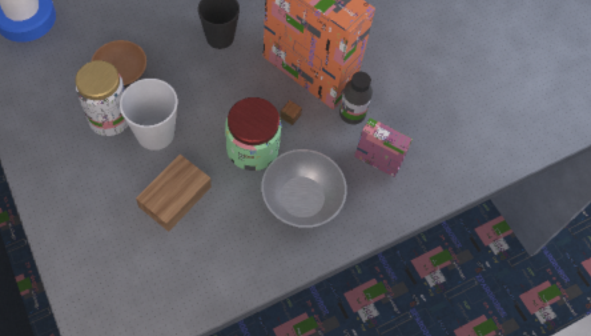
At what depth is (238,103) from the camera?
1.05 metres

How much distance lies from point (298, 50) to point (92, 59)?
0.35 m

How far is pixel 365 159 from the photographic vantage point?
1.12 m

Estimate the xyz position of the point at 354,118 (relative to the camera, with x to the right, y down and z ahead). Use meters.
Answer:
(0.095, -0.081, 1.141)

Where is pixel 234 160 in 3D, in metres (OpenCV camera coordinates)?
(-0.095, -0.012, 1.097)

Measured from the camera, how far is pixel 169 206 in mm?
1040

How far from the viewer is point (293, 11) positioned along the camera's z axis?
1042 mm

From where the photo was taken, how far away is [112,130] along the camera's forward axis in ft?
3.62

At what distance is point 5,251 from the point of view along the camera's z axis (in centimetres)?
182.8

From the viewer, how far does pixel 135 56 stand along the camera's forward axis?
1.18 m

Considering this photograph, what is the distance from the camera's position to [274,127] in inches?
40.92
